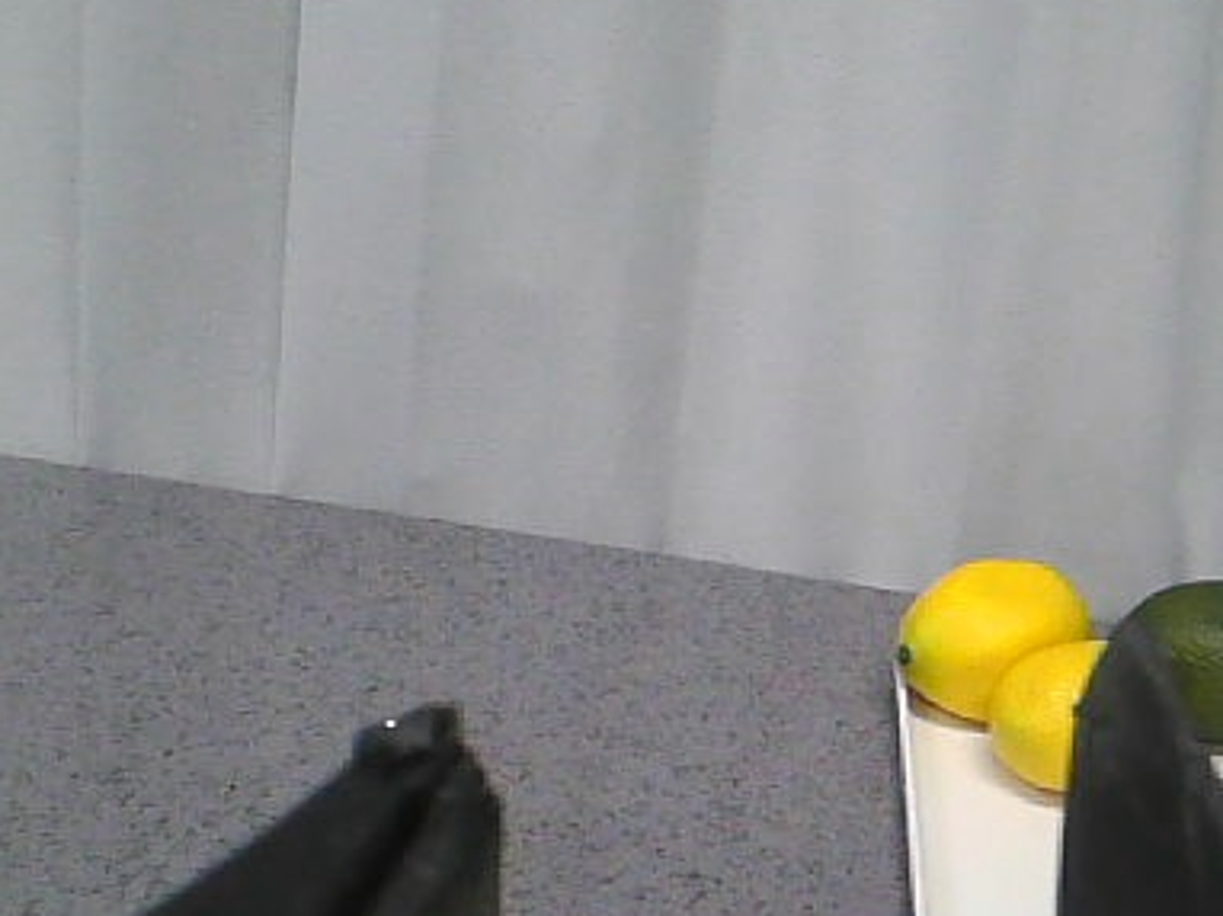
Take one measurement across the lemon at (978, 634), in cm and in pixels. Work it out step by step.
Actual size ≈ 7.9 cm
Opposite edges: (914, 684), (1061, 571)
Size in pixels = √((1061 − 914)² + (684 − 571)²) = 185 px
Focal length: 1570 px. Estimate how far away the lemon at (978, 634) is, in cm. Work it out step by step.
Distance = focal length × actual size ÷ size in pixels = 1570 × 7.9 ÷ 185 = 67.0 cm
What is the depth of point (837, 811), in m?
0.577
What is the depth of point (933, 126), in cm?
69.1
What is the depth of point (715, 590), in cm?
73.6
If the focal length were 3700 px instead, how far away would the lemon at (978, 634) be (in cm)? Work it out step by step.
Distance = focal length × actual size ÷ size in pixels = 3700 × 7.9 ÷ 185 = 158.0 cm
